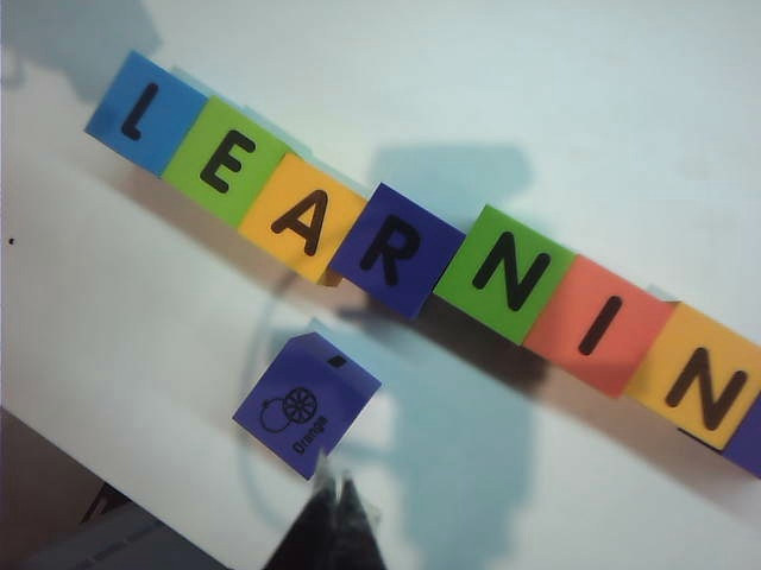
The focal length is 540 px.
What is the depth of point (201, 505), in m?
0.341
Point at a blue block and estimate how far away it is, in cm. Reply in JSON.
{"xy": [397, 249], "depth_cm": 27.4}
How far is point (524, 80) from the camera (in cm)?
31.9
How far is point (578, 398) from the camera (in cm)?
31.3
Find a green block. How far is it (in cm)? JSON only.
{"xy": [497, 236], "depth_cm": 26.8}
